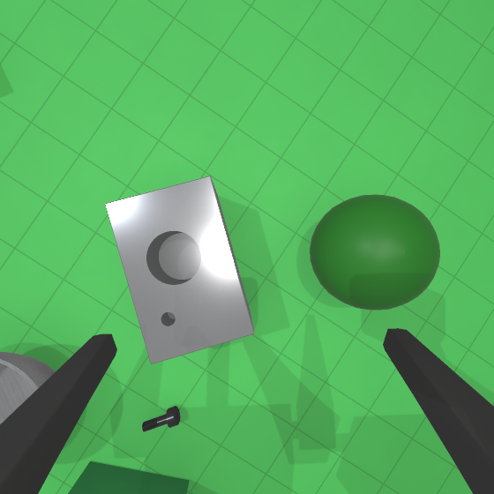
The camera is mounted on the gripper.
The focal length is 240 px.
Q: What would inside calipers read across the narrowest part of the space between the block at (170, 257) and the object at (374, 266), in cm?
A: 4.4
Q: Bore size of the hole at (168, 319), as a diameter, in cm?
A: 0.7
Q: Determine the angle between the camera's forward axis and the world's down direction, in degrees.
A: 2
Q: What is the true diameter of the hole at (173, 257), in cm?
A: 2.8
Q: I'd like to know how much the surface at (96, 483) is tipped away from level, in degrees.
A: 90
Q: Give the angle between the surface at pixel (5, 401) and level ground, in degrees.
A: 0
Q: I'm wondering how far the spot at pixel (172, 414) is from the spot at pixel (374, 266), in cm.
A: 15.8
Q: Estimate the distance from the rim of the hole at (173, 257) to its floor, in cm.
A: 1.9
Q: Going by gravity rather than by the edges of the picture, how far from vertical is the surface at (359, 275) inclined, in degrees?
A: 52
